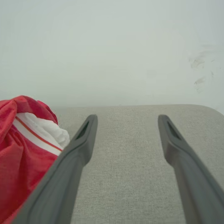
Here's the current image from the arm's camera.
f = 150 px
**Estimate the distance between the camera and pixel (32, 51).
A: 4.9 inches
B: 8.3 inches
C: 24.0 inches
D: 14.1 inches**
C

**How far is pixel (2, 185) from where the picture was taken?
A: 4.7 inches
B: 3.0 inches
C: 11.3 inches
D: 7.2 inches**
D

**How much further from the lens than pixel (79, 208) is pixel (215, 81)?
A: 8.5 inches
B: 2.6 inches
C: 4.7 inches
D: 15.4 inches**
D

**Which of these is closer to the viewer: pixel (208, 161) or pixel (122, 81)?
A: pixel (122, 81)
B: pixel (208, 161)**
B

**Where along the depth axis is pixel (217, 143), counting from the camera?
A: 22.7 inches
B: 72.3 inches
C: 12.7 inches
D: 40.6 inches**
C

**Distance from pixel (2, 185) to pixel (215, 81)?
A: 29.9 inches
B: 58.5 inches**
A

